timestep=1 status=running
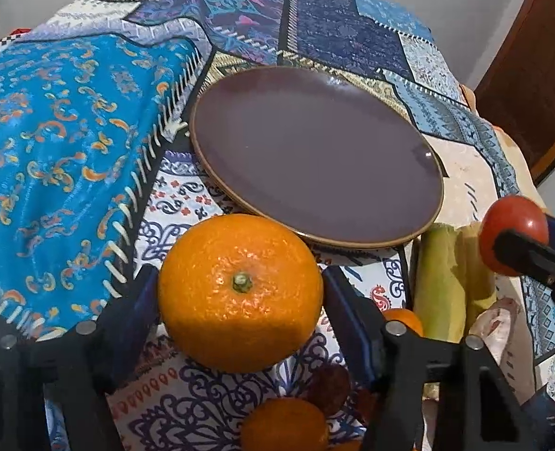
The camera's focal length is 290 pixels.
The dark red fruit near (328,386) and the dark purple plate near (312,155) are 15.4 centimeters apart.
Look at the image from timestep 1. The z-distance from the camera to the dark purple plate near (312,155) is 20.8 centimeters.
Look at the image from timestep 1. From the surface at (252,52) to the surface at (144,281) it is 28.6 centimeters.
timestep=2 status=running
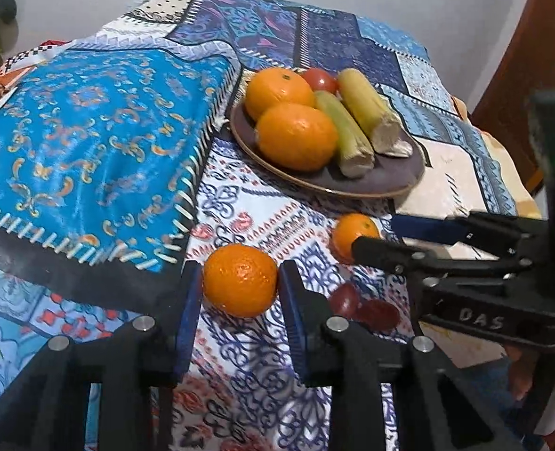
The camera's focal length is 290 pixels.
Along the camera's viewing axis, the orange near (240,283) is 12.1 centimeters out.
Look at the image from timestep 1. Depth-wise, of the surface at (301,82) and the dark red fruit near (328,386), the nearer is the dark red fruit near (328,386).
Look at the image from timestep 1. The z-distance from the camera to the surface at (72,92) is 14.4 centimeters.
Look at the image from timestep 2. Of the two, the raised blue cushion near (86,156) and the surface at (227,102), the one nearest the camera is the raised blue cushion near (86,156).
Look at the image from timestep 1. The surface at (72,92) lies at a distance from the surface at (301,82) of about 19.5 centimeters.
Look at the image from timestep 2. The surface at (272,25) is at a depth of 42.9 centimeters.
